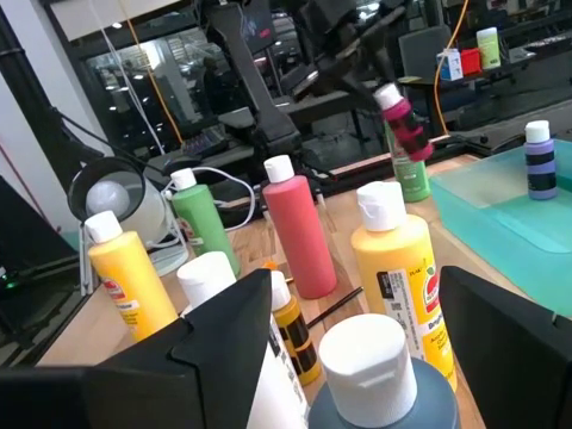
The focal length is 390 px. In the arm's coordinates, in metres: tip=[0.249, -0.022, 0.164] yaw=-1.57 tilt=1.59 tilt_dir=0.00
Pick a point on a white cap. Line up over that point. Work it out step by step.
White cap: at (364, 355)
Going straight down, the gripper lands at: (388, 366)
Gap right in the picture ≈ -0.007 m
Gap up in the picture ≈ 0.004 m
Picture right, in the arm's axes = (cos(yaw), sin(yaw)) = (cos(-1.57), sin(-1.57)) = (0.001, -1.000)
Picture up, in the arm's axes = (-sin(yaw), cos(yaw)) = (1.000, 0.001)
Move = gap right × picture right + gap up × picture up = -0.007 × (0.001, -1.000) + 0.004 × (1.000, 0.001) = (0.004, 0.007) m
Goal = tip + move = (0.249, -0.022) + (0.004, 0.007) = (0.253, -0.015) m
Distance to move = √(0.004² + 0.007²) = 0.008 m
Already lined up (within 0.02 m)? 0.008 < 0.02, so yes
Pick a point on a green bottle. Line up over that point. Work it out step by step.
Green bottle: at (200, 221)
Going straight down, the gripper lands at: (388, 366)
Gap right in the picture ≈ -0.207 m
Gap up in the picture ≈ 0.379 m
Picture right, in the arm's axes = (cos(yaw), sin(yaw)) = (cos(-1.57), sin(-1.57)) = (0.001, -1.000)
Picture up, in the arm's axes = (-sin(yaw), cos(yaw)) = (1.000, 0.001)
Move = gap right × picture right + gap up × picture up = -0.207 × (0.001, -1.000) + 0.379 × (1.000, 0.001) = (0.379, 0.207) m
Goal = tip + move = (0.249, -0.022) + (0.379, 0.207) = (0.628, 0.185) m
Distance to move = √(0.379² + 0.207²) = 0.432 m
Already lined up (within 0.02 m)? 0.432 ≥ 0.02, so no
